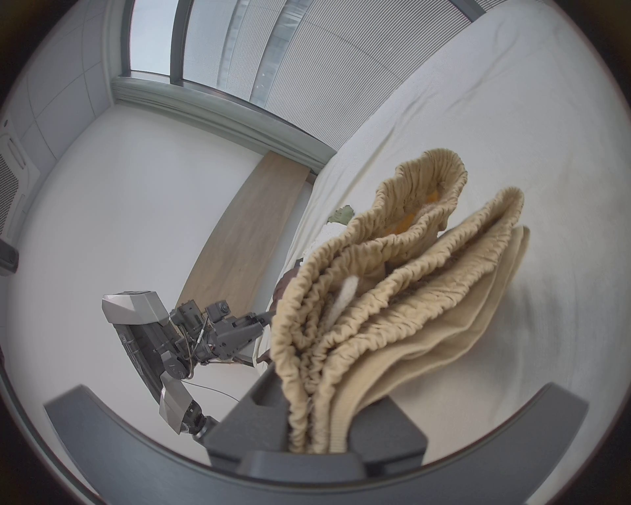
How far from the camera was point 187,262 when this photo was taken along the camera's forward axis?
34.09 inches

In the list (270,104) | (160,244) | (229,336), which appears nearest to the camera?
(229,336)

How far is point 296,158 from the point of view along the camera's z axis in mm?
1266

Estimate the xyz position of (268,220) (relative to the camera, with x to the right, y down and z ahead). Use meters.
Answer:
(-0.305, -0.217, 1.087)

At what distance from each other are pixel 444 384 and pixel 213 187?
4.603 feet

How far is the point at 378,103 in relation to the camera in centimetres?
82.0

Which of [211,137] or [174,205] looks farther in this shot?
[211,137]

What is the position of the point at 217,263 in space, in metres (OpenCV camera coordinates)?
(-0.561, 0.056, 0.899)

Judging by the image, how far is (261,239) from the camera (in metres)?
1.035

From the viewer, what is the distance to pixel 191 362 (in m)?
0.249

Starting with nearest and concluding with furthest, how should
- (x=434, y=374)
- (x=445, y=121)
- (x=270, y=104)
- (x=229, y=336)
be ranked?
(x=434, y=374)
(x=229, y=336)
(x=445, y=121)
(x=270, y=104)

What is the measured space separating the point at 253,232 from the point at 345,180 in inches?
25.39

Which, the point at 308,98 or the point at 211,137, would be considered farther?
the point at 211,137

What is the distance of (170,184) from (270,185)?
73.3 cm

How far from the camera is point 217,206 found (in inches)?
40.82

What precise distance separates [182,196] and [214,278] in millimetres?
628

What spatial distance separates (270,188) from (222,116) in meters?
0.709

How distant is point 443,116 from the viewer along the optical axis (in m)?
0.267

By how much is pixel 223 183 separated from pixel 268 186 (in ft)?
1.103

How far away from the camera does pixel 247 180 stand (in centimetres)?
111.6

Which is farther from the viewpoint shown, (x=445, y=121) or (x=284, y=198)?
(x=284, y=198)

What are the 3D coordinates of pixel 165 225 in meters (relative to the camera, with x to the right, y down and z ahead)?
(-0.939, -0.180, 0.853)

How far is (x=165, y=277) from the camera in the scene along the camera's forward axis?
78.3 centimetres
